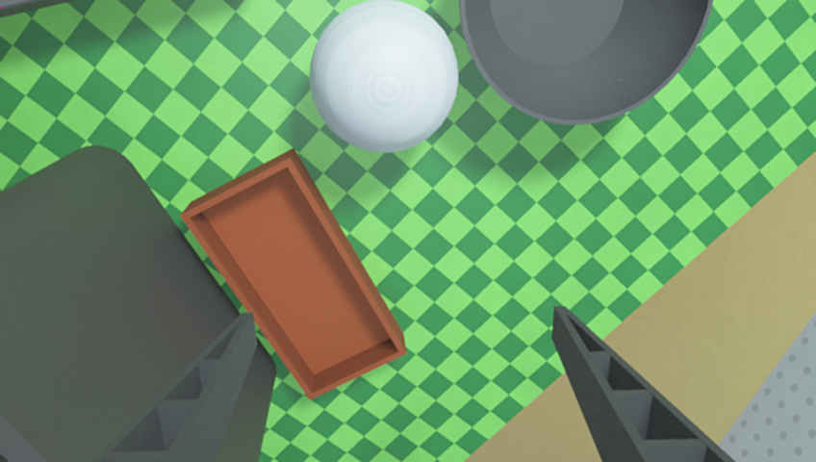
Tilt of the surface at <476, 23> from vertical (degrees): 31
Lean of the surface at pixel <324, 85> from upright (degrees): 39
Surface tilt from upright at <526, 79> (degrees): 34
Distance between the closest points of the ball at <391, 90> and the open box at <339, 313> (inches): 1
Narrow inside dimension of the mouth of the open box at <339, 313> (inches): 2
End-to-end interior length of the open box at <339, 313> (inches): 4
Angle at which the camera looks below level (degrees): 68
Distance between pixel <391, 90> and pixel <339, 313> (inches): 5
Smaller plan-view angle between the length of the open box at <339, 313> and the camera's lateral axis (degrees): 63
